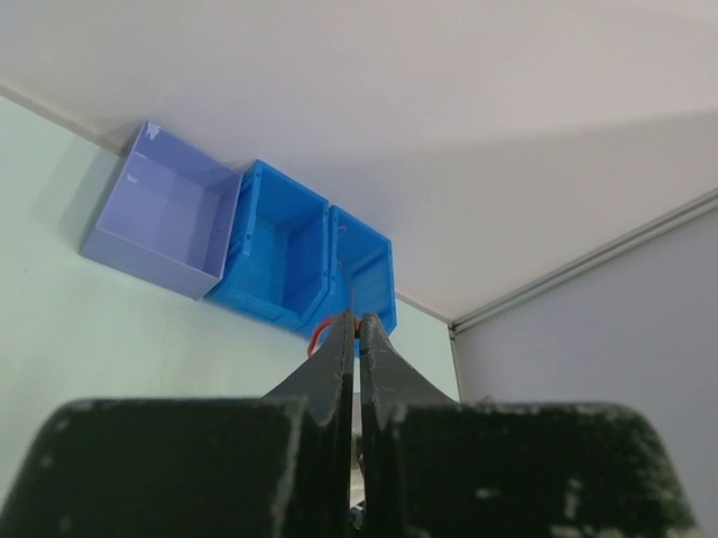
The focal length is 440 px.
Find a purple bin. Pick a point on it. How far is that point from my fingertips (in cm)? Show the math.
Where the fingertips would meet: pixel (357, 324), depth ≈ 14.9 cm
Purple bin: pixel (163, 229), depth ≈ 66.6 cm
Forward = object depth − fingertip depth = 66.6 − 14.9 = 51.7 cm
Right of the fingertips ≈ -30.3 cm
Down from the fingertips ≈ -8.4 cm
Straight-line distance = √(forward² + right² + down²) = √(51.7² + (-30.3)² + (-8.4)²) = 60.5 cm
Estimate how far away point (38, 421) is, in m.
0.452
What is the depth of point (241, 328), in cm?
68.4
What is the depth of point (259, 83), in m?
0.628
